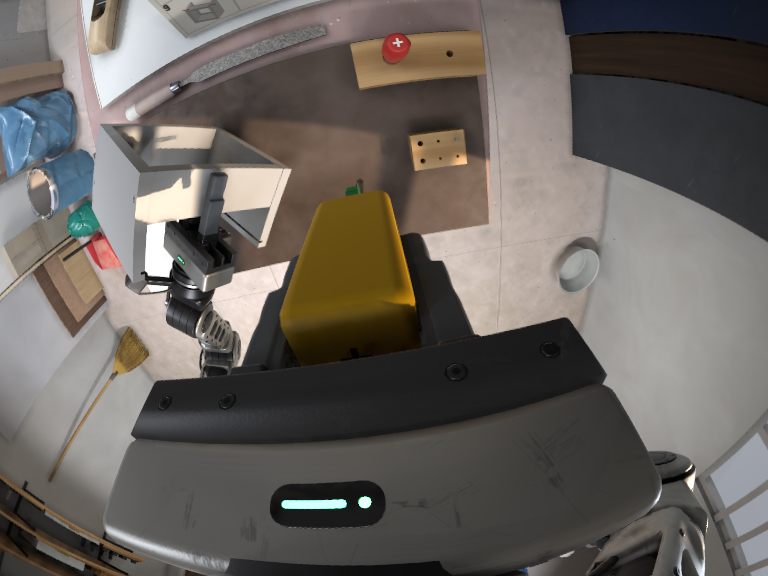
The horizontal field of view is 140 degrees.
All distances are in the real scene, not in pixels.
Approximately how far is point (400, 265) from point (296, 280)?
0.035 meters

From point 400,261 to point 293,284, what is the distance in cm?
3.6

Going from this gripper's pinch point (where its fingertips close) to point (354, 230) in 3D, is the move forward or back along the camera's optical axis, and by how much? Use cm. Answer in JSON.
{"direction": "back", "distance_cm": 2.5}

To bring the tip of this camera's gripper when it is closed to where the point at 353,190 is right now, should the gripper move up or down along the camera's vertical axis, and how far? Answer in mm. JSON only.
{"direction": "up", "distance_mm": 45}

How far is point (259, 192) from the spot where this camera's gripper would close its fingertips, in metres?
0.297

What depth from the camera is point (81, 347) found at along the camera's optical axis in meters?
1.426

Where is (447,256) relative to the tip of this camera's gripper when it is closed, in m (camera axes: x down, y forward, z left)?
(-0.155, 1.492, -0.350)

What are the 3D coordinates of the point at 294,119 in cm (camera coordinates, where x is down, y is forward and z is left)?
(-28.2, 45.9, 15.0)

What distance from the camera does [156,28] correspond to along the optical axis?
314 mm

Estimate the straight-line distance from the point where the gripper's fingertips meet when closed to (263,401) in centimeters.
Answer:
9.9

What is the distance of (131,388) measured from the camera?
1.835m

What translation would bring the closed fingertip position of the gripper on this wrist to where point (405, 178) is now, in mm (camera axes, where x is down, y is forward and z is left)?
(-180, 380, -50)

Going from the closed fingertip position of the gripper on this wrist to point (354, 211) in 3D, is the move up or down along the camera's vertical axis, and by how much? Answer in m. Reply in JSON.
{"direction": "up", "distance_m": 0.023}

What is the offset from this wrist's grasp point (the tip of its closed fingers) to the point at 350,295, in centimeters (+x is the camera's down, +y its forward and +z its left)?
(1.5, -6.2, -0.3)

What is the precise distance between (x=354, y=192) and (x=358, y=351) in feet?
0.374

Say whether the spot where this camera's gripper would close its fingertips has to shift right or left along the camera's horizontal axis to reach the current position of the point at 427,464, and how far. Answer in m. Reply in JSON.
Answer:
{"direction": "right", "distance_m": 0.019}

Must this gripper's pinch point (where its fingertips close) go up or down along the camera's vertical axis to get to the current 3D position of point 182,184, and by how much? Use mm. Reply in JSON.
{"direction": "up", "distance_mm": 94}

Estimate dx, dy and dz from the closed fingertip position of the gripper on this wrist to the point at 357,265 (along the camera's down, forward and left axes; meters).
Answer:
(0.006, -0.049, -0.004)

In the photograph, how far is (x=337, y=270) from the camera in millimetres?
102

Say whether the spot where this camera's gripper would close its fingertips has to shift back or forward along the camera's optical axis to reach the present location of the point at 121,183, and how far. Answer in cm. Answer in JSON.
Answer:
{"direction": "forward", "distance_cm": 8.8}
